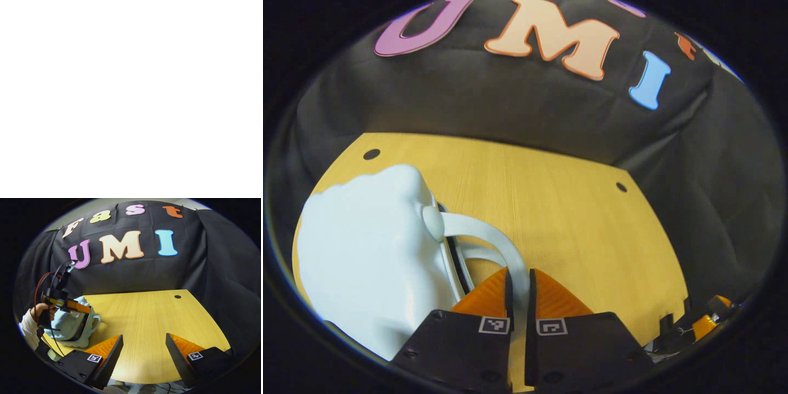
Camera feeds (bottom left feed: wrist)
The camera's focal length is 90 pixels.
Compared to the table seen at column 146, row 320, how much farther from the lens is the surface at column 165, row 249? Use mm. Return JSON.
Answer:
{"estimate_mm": 124}
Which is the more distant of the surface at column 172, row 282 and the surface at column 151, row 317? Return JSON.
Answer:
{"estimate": "surface at column 172, row 282"}
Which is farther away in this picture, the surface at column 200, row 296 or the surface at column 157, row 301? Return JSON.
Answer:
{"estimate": "surface at column 200, row 296"}
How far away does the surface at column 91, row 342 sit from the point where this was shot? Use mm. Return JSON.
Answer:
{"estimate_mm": 367}
